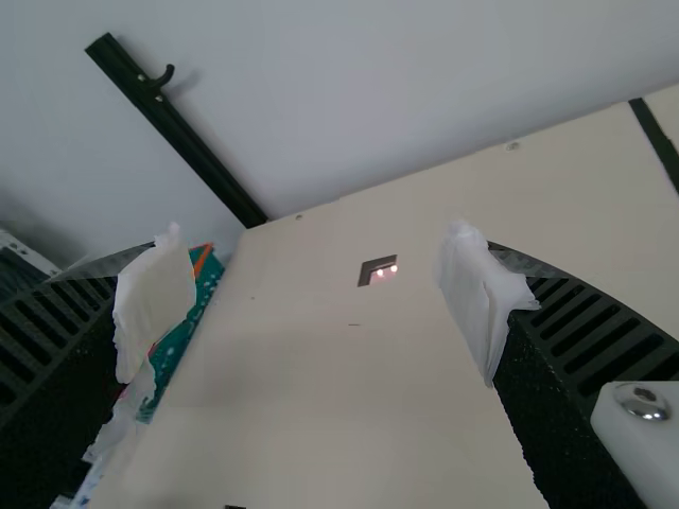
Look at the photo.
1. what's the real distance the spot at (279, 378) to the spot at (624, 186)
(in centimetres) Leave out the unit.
52.0
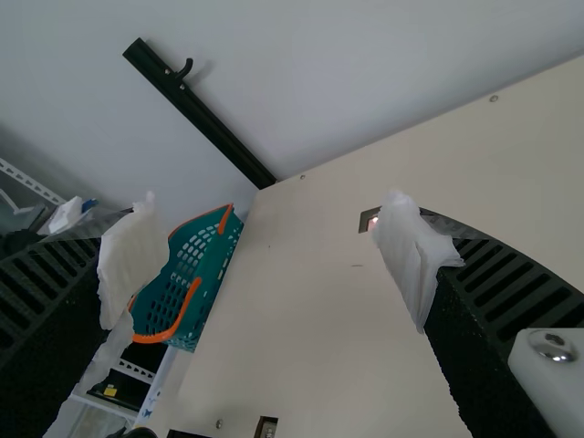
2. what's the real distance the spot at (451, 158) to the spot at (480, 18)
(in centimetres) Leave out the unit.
24.2
